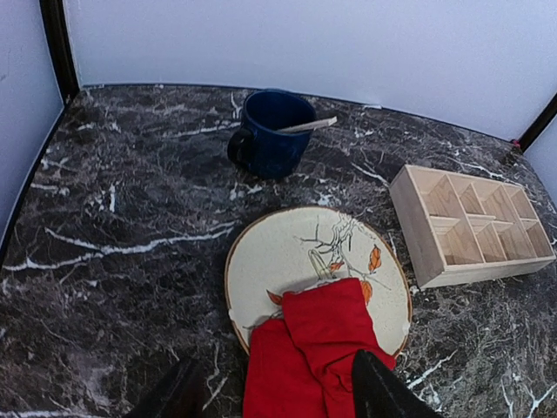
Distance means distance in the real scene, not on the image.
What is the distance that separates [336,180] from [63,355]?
393 millimetres

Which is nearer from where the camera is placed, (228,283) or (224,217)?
(228,283)

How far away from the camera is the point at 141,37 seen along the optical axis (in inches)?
16.30

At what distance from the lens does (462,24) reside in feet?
1.39

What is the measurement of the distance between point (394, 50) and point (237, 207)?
1.390 feet

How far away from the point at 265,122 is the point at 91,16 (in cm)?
35.7

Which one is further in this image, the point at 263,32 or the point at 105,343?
the point at 263,32

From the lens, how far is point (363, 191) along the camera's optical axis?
40.9 cm

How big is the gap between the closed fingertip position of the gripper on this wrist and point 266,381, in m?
0.17

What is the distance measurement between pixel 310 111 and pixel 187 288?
0.25 meters

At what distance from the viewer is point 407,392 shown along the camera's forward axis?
0.06m

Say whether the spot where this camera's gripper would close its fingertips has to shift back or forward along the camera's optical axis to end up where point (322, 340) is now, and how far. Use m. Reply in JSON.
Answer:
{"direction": "forward", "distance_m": 0.167}

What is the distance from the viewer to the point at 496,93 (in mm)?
558

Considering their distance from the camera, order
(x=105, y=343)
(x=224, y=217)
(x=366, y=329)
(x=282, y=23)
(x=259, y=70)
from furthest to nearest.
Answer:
(x=259, y=70) → (x=282, y=23) → (x=224, y=217) → (x=366, y=329) → (x=105, y=343)

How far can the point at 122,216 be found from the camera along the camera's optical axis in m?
0.32

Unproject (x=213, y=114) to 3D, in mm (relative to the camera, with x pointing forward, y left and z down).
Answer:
(443, 90, -148)

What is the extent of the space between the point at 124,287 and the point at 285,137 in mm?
231

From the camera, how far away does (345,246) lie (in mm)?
335

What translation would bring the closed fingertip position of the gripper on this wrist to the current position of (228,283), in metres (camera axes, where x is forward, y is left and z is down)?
(0.178, 0.042, 0.016)

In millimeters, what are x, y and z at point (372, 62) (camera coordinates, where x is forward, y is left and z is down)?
(499, -191, -280)

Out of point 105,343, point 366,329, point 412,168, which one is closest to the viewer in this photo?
point 105,343

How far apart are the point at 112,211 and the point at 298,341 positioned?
0.25 m

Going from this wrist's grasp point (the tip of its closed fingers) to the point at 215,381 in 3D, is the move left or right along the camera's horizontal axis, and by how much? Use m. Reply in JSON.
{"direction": "left", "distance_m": 0.053}

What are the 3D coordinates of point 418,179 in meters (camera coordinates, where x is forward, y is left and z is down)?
(0.395, -0.212, -0.044)

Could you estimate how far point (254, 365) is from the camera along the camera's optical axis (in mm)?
230

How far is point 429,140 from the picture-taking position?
20.94 inches

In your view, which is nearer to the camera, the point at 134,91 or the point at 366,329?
the point at 366,329
